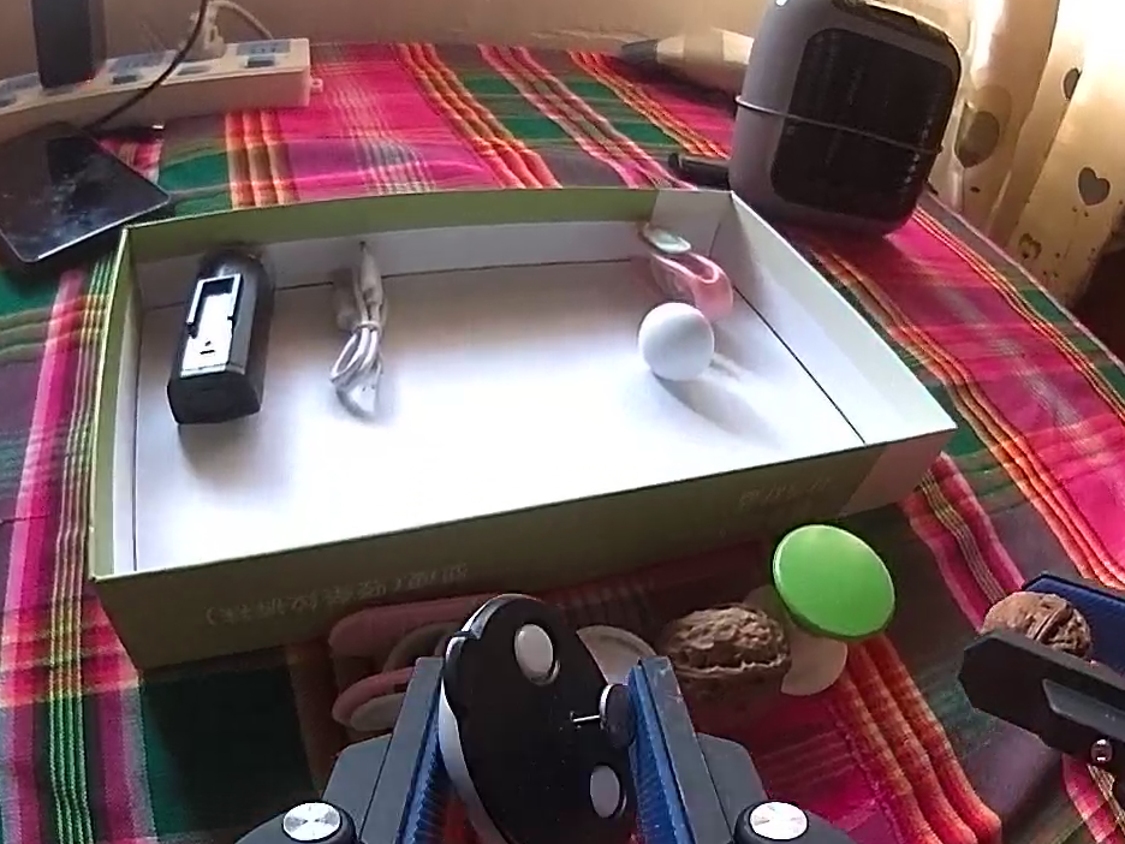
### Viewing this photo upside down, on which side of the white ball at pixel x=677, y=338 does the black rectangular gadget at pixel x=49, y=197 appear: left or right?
right

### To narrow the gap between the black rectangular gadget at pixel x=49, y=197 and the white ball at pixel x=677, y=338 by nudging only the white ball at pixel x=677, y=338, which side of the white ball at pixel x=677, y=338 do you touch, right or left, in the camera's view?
right

